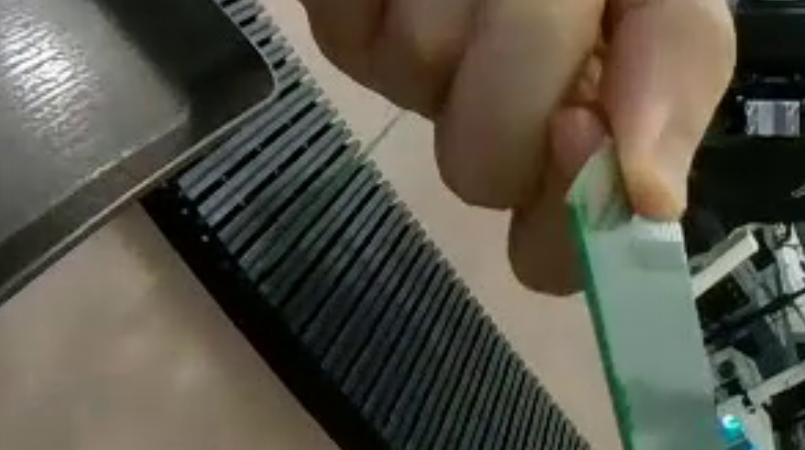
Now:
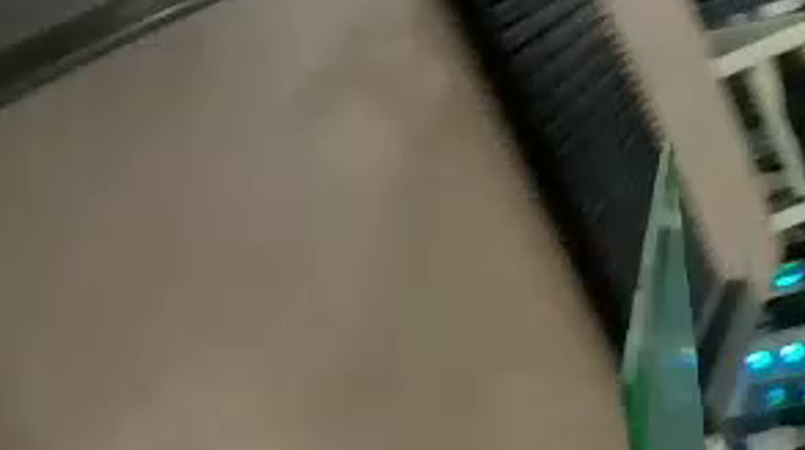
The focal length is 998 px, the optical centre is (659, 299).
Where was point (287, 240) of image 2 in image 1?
out of view
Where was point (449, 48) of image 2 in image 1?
[205, 317]
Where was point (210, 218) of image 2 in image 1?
out of view
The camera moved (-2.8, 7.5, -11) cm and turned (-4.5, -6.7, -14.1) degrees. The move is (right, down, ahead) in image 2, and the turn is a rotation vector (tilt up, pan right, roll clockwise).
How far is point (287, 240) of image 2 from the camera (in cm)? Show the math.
Match in image 1: out of view, so can't triangulate
Depth by eye ~ 40.2 cm
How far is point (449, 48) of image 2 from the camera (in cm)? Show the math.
Match in image 1: (205, 317)
Lens distortion: too large to triangulate
Depth by eye ~ 55.0 cm
